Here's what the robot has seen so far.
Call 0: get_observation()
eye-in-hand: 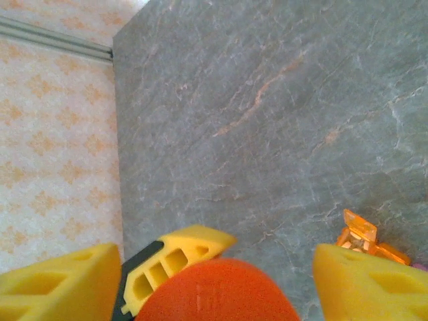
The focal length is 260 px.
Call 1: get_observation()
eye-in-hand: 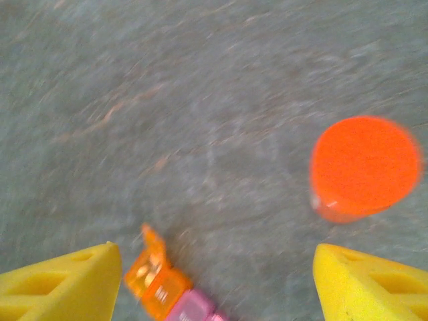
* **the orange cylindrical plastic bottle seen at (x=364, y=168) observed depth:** 136 mm
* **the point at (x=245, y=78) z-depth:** 301 mm
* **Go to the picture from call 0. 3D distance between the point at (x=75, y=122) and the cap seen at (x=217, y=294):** 729 mm
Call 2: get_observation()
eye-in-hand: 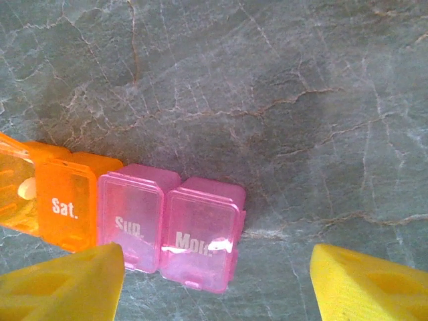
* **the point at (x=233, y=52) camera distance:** 99 mm
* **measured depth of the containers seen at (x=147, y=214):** 101 mm
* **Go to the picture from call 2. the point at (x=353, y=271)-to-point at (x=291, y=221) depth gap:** 39 mm
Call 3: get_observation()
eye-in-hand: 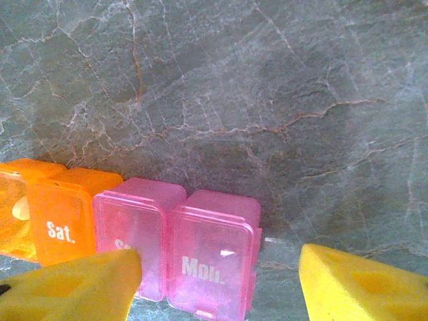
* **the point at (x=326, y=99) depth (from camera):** 82 mm
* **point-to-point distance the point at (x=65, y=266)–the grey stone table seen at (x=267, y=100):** 78 mm
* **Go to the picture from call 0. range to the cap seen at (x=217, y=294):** 72 mm
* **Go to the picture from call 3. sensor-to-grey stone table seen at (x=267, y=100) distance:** 87 mm
